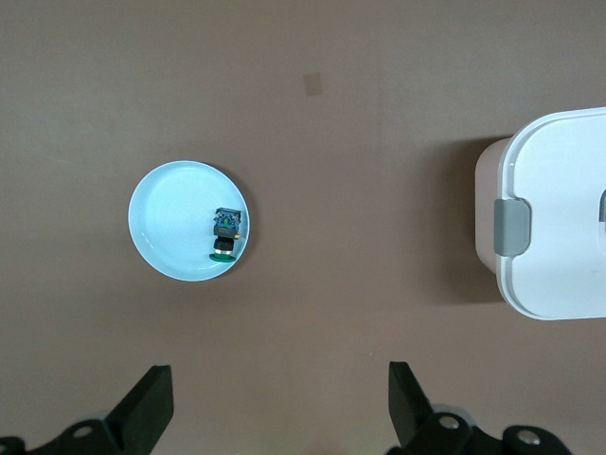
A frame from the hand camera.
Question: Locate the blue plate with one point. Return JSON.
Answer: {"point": [170, 218]}

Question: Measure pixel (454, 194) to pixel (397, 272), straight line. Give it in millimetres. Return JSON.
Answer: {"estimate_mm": 147}

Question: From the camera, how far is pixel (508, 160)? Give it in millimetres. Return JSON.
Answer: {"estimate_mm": 391}

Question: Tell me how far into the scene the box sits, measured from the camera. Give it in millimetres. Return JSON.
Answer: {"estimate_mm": 400}

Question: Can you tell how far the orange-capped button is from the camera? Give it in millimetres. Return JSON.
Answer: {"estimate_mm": null}

